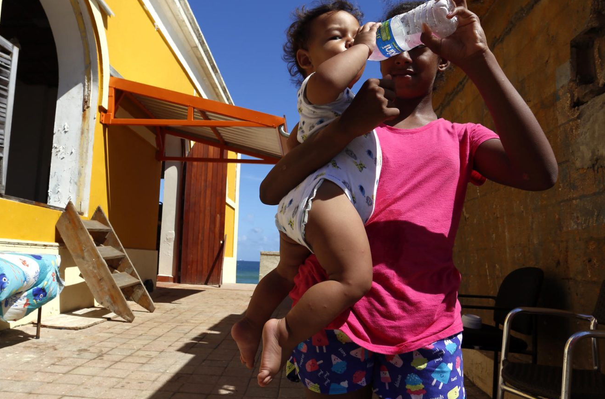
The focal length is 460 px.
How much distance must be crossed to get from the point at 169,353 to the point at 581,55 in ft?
12.4

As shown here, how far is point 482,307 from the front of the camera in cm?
306

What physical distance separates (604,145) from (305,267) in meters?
1.87

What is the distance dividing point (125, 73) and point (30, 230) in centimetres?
330

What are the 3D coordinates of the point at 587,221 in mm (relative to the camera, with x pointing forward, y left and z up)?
(2376, -1450, -111)

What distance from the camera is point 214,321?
5.87m

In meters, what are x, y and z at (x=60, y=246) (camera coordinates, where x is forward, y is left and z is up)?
(5.46, 2.90, -0.56)

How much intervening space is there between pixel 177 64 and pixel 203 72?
2085mm

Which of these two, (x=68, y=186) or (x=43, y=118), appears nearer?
(x=68, y=186)

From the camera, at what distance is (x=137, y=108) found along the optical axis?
26.7 ft

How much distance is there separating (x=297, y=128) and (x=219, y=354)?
3.46 m

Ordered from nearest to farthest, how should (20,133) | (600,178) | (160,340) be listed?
(600,178) < (160,340) < (20,133)

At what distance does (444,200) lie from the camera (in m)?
1.06

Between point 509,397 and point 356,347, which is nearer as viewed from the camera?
point 356,347

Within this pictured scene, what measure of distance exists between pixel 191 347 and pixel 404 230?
152 inches

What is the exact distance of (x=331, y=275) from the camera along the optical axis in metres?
0.97

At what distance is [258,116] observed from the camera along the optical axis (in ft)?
21.6

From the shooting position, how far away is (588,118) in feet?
7.85

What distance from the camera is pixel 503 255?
11.4 feet

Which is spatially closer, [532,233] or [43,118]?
[532,233]

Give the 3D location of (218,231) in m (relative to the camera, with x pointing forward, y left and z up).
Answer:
(11.68, 2.14, -0.82)

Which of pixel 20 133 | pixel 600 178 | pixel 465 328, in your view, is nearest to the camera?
pixel 600 178

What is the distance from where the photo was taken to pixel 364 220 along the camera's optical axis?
106 centimetres
